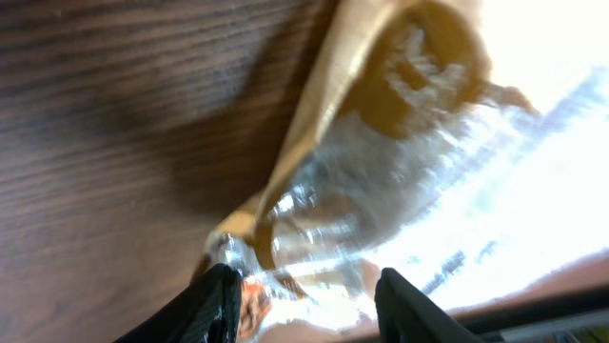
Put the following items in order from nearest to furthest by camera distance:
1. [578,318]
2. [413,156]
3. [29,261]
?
[413,156]
[29,261]
[578,318]

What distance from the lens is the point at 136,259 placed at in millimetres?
126

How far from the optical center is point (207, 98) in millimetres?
75

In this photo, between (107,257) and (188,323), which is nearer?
(188,323)

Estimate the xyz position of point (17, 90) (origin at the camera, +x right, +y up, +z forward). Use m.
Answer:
(-0.063, 0.018, 0.067)

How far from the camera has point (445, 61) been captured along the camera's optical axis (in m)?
0.069

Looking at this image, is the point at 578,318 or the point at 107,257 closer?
the point at 107,257

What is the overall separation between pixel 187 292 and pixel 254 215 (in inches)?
1.05

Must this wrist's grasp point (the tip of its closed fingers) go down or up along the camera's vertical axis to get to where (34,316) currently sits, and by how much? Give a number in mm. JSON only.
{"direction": "down", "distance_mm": 38}

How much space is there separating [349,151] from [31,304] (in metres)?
0.163

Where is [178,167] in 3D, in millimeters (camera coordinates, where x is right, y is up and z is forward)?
(-37, 1, 91)

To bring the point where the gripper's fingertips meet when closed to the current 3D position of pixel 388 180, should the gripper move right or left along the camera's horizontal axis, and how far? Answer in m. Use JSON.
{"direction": "right", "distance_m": 0.024}

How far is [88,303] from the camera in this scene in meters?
0.150

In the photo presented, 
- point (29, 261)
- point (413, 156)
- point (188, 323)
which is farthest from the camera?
point (29, 261)

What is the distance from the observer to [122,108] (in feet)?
0.243

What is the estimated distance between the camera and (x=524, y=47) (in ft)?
0.231

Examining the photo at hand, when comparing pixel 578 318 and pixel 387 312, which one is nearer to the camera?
pixel 387 312

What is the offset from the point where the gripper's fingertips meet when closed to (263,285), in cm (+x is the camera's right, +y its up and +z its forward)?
(-1.2, -0.2, 0.3)

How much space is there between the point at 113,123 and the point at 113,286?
9.9 cm

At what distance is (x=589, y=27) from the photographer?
7.1 centimetres

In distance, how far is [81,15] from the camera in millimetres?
58

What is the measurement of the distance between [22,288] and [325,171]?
0.464ft

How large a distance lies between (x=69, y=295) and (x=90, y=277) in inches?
0.87

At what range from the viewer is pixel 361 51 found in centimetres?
6.9

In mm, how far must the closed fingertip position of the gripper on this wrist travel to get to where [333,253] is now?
13

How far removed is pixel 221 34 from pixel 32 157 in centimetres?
6.1

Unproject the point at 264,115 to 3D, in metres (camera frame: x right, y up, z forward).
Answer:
(-0.011, 0.015, 0.082)
